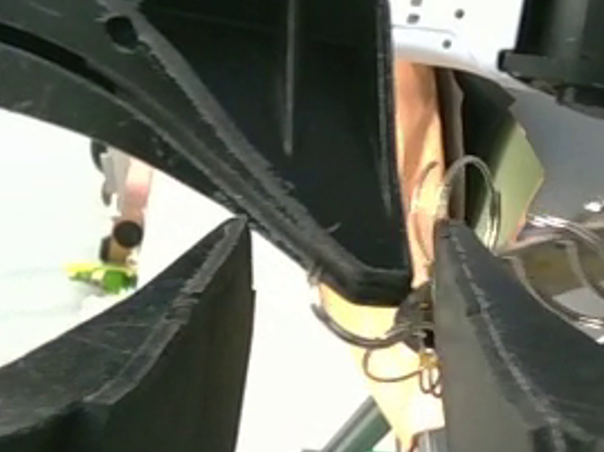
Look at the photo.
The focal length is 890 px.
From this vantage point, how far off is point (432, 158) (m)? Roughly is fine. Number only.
0.88
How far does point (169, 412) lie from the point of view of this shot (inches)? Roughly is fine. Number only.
4
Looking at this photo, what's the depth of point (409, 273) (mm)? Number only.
182
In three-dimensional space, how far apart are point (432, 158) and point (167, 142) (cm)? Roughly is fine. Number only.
70
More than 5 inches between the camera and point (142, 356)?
no
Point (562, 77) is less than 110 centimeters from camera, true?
yes
